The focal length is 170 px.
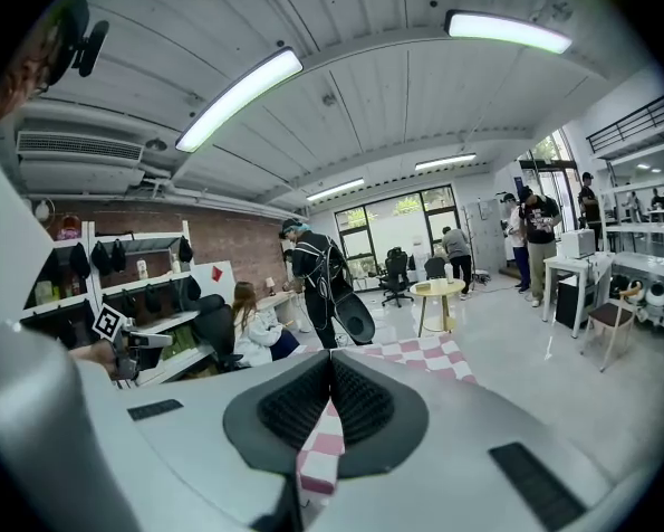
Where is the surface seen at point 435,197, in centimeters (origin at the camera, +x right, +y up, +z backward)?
(334.8, 223.2, -483.4)

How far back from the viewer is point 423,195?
4945 millimetres

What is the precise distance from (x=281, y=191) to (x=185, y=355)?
3.689 meters

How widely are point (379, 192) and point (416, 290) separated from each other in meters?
4.258

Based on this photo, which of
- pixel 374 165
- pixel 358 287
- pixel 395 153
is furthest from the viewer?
pixel 358 287

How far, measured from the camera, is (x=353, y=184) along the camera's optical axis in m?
3.598

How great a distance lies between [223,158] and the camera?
2.191 metres

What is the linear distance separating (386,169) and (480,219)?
3119 millimetres

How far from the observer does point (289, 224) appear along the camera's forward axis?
5.862 ft

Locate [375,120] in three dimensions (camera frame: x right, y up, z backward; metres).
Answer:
(0.672, 2.247, -2.135)

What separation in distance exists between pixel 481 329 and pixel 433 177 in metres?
4.723

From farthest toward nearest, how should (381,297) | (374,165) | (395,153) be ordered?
(381,297)
(374,165)
(395,153)

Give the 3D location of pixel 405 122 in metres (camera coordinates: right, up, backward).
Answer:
(1.219, 2.380, -2.226)

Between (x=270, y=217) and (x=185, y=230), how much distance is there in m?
3.095

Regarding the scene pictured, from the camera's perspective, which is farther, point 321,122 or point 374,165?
point 374,165

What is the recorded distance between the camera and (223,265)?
7.429ft

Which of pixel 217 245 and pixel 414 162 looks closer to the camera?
pixel 217 245

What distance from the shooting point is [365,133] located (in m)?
2.453

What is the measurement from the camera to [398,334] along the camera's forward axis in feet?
8.516

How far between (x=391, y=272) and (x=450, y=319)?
6.076 ft

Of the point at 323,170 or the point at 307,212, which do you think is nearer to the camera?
the point at 323,170

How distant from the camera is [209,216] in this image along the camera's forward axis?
286.3 centimetres

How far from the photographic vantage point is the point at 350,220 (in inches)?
226.13
